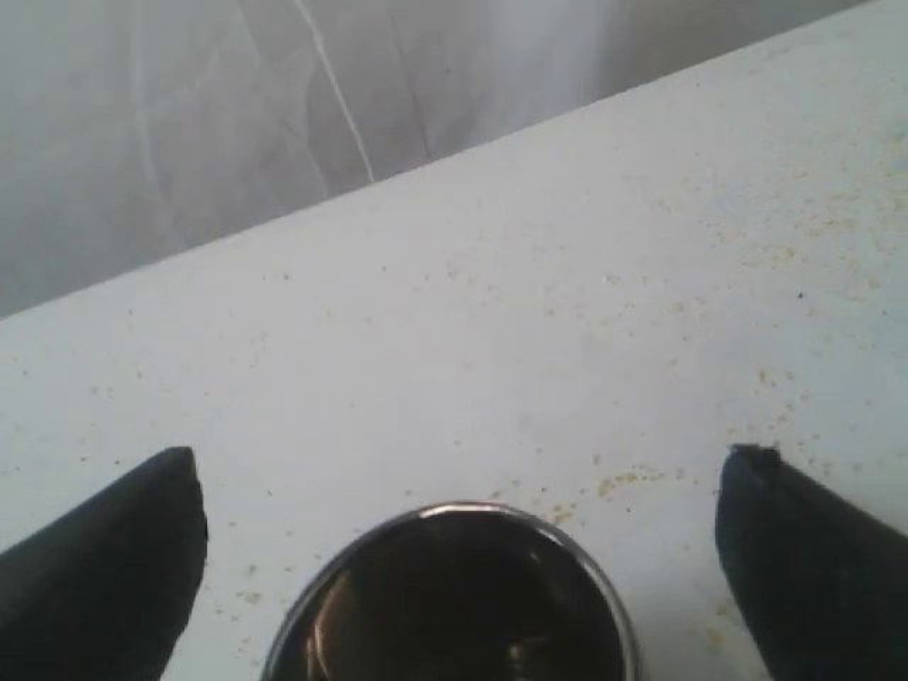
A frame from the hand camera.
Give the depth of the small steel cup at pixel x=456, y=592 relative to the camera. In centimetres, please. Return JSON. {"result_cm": 16.0}
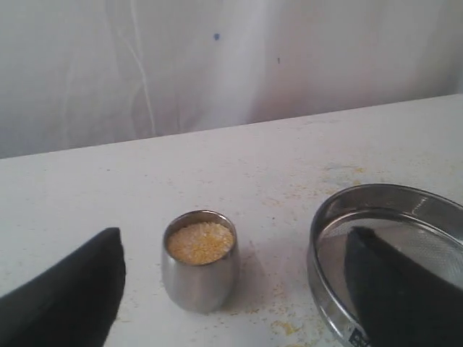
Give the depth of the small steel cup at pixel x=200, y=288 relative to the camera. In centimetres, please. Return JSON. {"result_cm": 30.7}
